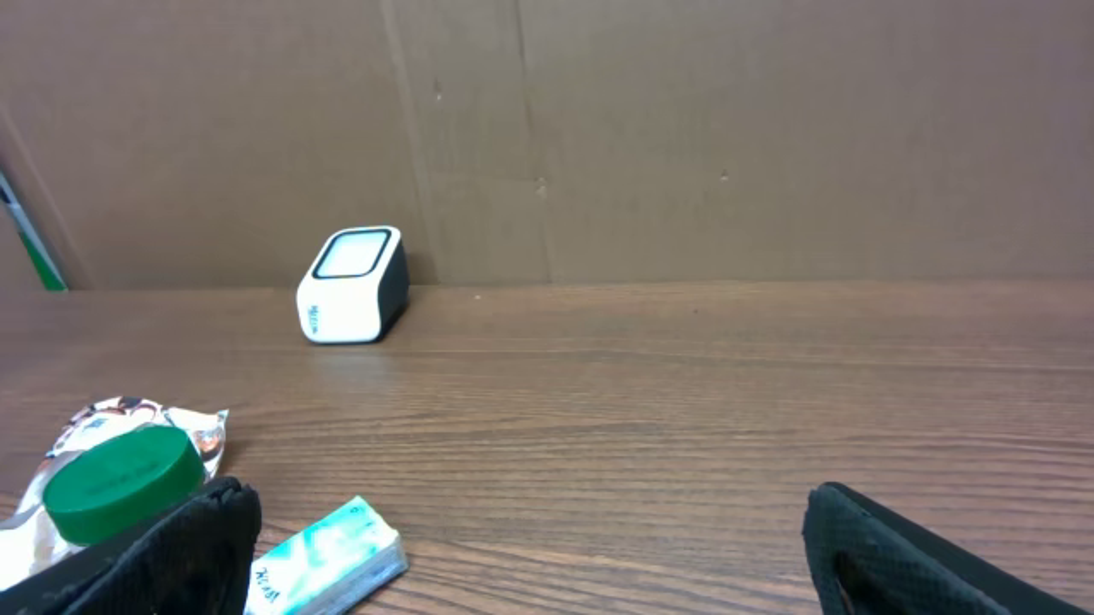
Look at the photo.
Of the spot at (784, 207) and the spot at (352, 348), the spot at (352, 348) is lower.
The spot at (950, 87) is 181 mm above the work surface.
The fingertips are 184 mm off the work surface.
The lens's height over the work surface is 256 mm.
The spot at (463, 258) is 33 mm above the work surface.
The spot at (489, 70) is 238 mm above the work surface.
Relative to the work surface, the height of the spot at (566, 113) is 189 mm.
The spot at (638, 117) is 178 mm above the work surface.
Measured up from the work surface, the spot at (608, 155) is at 143 mm.
